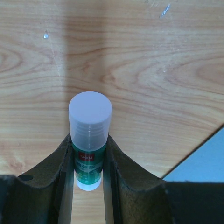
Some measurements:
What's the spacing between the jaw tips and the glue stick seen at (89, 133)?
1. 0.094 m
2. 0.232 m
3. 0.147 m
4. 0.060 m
4.
